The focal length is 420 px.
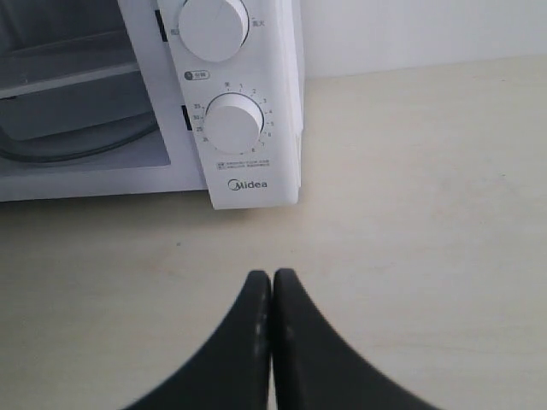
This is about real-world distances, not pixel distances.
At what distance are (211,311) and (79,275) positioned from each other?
13.6 cm

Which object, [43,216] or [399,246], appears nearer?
[399,246]

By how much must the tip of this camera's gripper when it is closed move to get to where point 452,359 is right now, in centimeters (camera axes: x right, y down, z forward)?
(11.6, 7.8, 15.2)

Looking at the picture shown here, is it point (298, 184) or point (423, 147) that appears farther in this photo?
point (423, 147)

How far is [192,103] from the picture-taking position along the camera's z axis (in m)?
0.322

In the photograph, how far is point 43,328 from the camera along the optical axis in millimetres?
337

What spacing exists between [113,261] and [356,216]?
8.99 inches

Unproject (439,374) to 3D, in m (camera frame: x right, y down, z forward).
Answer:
(0.105, 0.117, 0.266)

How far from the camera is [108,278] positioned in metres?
0.372

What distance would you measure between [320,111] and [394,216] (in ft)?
0.762

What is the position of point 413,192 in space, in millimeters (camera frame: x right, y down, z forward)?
(137, 6, 411)

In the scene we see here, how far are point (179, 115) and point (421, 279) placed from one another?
23.2cm

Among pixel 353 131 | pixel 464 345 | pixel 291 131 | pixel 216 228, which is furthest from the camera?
pixel 353 131

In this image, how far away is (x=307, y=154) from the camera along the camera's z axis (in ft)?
1.611

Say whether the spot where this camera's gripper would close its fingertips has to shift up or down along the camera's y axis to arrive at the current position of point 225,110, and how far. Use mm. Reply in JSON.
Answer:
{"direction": "up", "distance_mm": 88}

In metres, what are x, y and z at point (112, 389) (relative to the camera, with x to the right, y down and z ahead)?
(-0.108, 0.137, 0.287)

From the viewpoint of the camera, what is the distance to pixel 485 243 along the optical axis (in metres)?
0.348

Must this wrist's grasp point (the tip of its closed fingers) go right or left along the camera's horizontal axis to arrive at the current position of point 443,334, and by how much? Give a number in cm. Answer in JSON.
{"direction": "right", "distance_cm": 11.6}

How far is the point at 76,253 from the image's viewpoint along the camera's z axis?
0.403 meters

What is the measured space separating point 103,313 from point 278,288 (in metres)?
0.284

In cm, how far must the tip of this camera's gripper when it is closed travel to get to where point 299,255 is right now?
24.5

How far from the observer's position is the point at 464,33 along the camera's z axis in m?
0.609

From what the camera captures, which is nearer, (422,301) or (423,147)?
(422,301)

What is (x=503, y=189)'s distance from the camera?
398 millimetres

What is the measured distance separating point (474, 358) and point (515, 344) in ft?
0.097

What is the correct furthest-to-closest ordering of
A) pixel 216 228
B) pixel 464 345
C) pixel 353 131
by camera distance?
pixel 353 131 → pixel 216 228 → pixel 464 345

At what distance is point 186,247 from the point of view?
0.390 m
